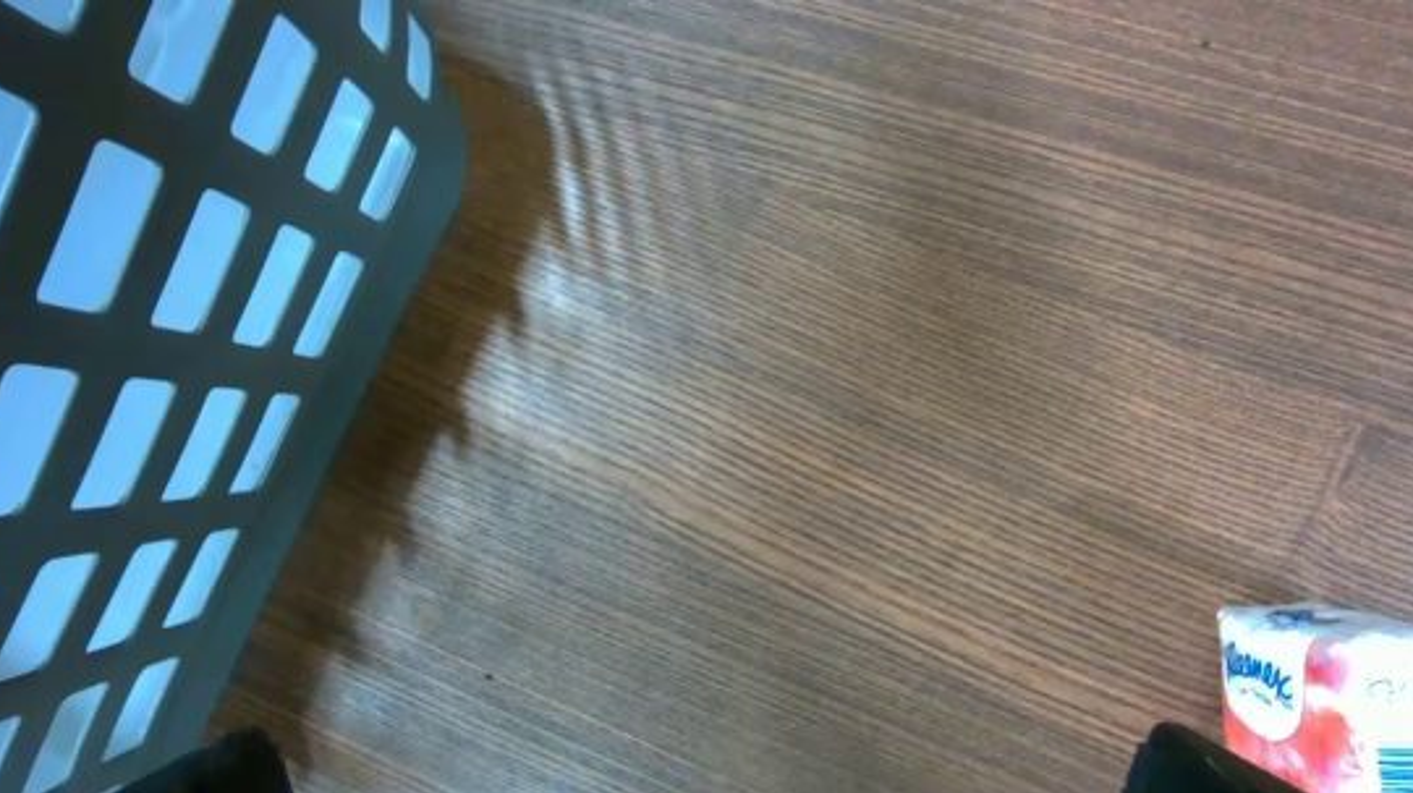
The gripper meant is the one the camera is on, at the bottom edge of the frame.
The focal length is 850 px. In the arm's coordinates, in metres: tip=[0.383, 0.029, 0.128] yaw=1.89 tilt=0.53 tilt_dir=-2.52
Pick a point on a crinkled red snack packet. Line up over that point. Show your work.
Crinkled red snack packet: pixel (1359, 692)
Going straight down, the gripper lands at: (795, 624)
Offset right in the image ~ 0.113 m
Offset up in the image ~ -0.003 m
Image right, in the arm's axes = (cos(yaw), sin(yaw)) = (cos(1.89), sin(1.89)) = (-0.314, 0.949)
Image up, in the arm's axes = (-sin(yaw), cos(yaw)) = (-0.949, -0.314)
Move = offset right * image right + offset up * image up = 0.113 * (-0.314, 0.949) + (-0.003) * (-0.949, -0.314) = (-0.033, 0.108) m
Goal = tip + move = (0.383, 0.029) + (-0.033, 0.108) = (0.350, 0.137) m
Distance to move = sqrt((-0.033)**2 + 0.108**2) = 0.113 m
Lined up already (within 0.02 m)? 0.113 >= 0.02, so no
